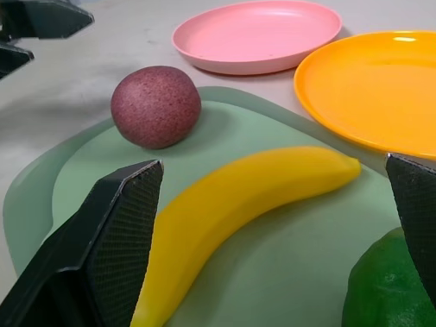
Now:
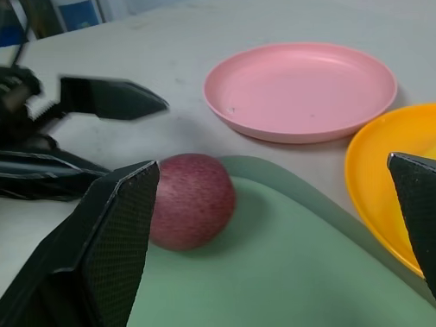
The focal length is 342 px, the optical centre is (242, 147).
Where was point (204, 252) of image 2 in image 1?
[176, 149]
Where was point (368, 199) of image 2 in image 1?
[313, 101]
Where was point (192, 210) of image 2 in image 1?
[161, 104]
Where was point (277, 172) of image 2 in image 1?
[238, 93]
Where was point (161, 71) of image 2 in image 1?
[134, 36]
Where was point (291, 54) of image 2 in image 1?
[252, 13]
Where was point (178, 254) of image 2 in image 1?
[154, 152]
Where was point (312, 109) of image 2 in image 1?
[270, 49]
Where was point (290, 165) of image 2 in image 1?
[250, 88]
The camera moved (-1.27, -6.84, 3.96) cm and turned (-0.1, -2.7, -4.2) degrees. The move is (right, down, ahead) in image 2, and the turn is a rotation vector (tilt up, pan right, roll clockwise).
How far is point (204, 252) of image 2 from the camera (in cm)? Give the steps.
In image 1: (176, 149)
Lens distortion: small
Without the rotation = (176, 149) rotated by (0.1, 2.7, 4.2) degrees = (193, 144)
Shift in y = 144 − 252 = -108 px
Pixels from centre = 144 − 147 = -3 px
Depth = (focal length × move down − pixels from centre × move ahead) / shift = (342 × (-6.84) − (-3) × 3.96) / (-108) = (-2339.28 − (-11.88)) / (-108) = -2327.4 / (-108) = 21.6 cm
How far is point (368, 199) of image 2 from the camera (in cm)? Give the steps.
In image 1: (313, 101)
Lens distortion: small
Without the rotation = (313, 101) rotated by (0.1, 2.7, 4.2) degrees = (333, 106)
Shift in y = 106 − 199 = -93 px
Pixels from centre = 106 − 147 = -41 px
Depth = (focal length × move down − pixels from centre × move ahead) / shift = (342 × (-6.84) − (-41) × 3.96) / (-93) = (-2339.28 − (-162.36)) / (-93) = -2176.92 / (-93) = 23.4 cm
